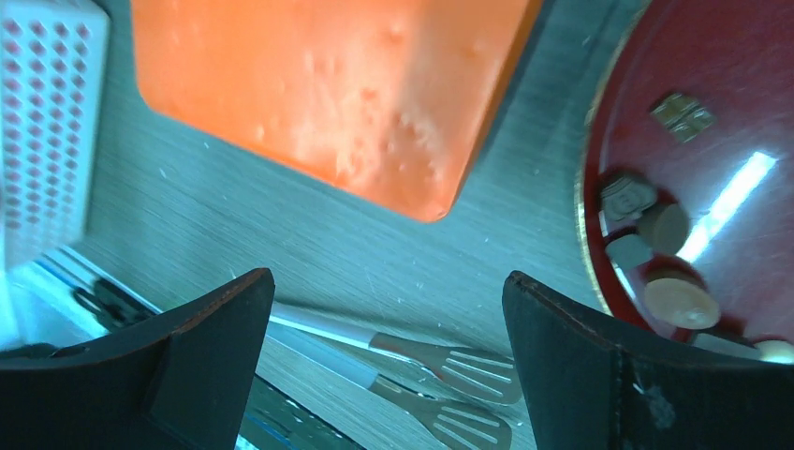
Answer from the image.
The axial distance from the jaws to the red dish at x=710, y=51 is 9.5 cm.
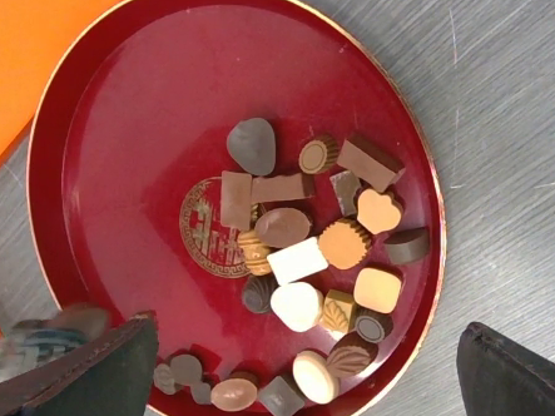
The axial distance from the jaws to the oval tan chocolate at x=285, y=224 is 15.3 cm.
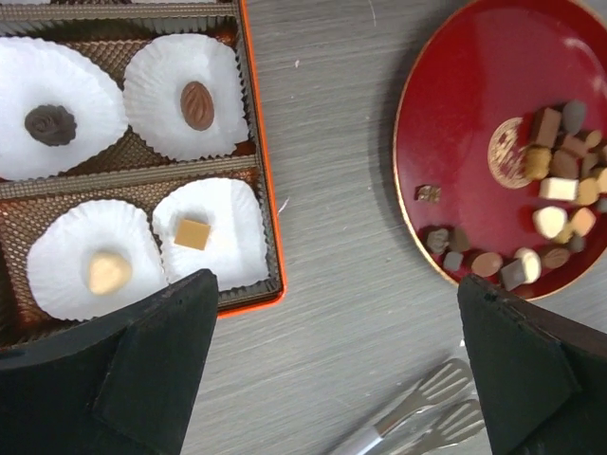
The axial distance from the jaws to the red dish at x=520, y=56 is 31.4 cm.
